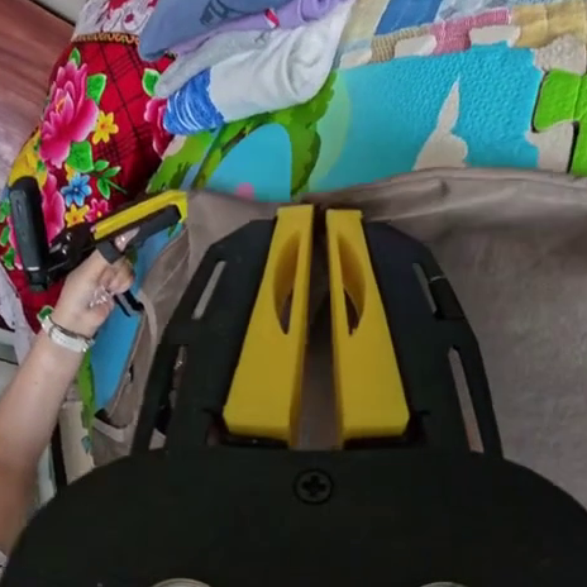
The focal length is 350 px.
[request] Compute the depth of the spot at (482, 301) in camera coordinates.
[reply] Approximately 18.1 centimetres.
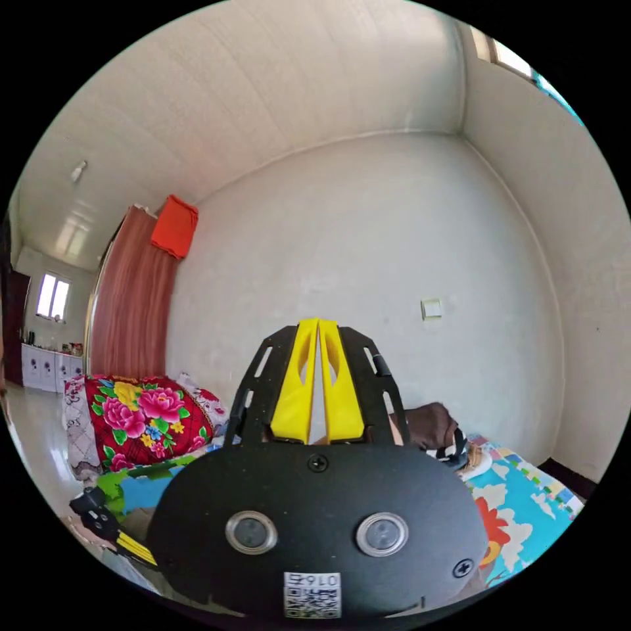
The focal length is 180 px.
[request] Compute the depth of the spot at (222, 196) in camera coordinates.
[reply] Approximately 150.3 centimetres.
